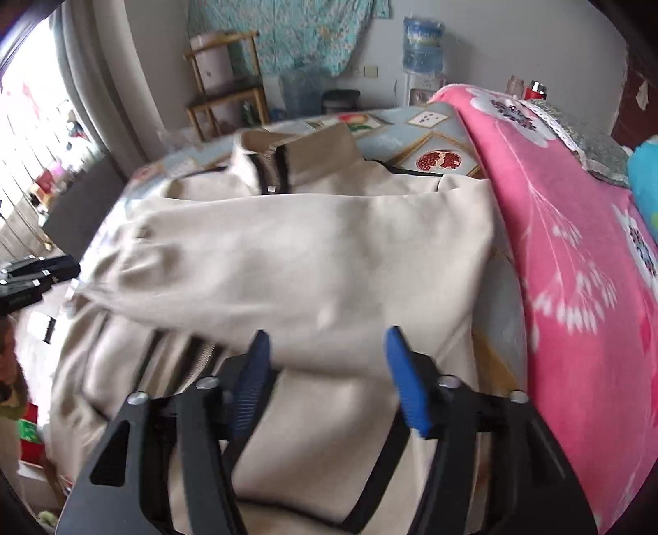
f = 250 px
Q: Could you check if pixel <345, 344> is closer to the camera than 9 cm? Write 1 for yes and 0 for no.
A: 0
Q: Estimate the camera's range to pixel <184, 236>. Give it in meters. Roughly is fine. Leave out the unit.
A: 0.26
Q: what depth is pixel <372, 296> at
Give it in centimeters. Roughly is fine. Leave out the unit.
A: 19
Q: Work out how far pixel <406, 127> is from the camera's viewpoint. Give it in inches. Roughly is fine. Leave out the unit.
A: 15
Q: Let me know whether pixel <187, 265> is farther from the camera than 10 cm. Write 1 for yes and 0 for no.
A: 1
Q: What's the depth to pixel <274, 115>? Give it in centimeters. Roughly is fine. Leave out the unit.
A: 153
